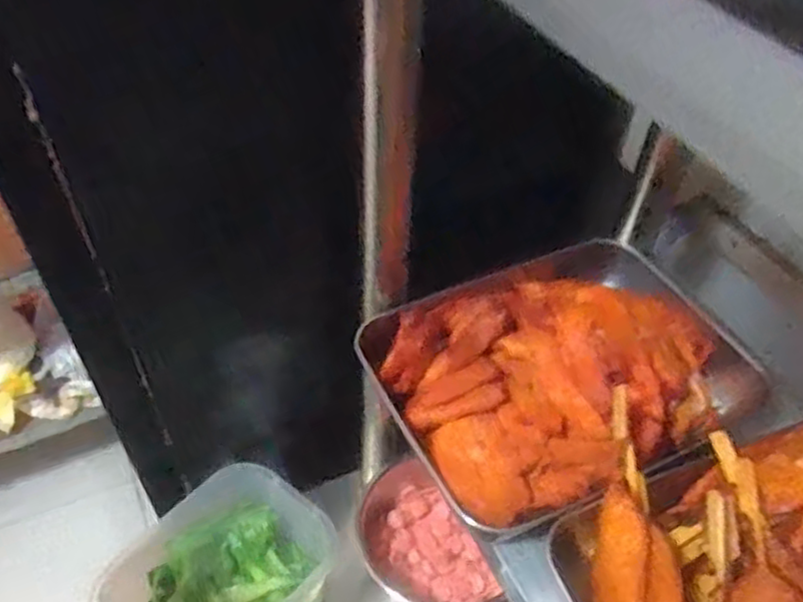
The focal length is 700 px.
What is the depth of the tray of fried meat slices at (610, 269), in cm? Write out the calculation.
Edge pixels: (410, 447), (690, 298)
Real size ≈ 23.2 cm
Size in the image = √((690 - 410)² + (447 - 298)²) = 317 px
Depth = focal length · real size / size in the image = 700 · 23.2 / 317 = 51.2 cm
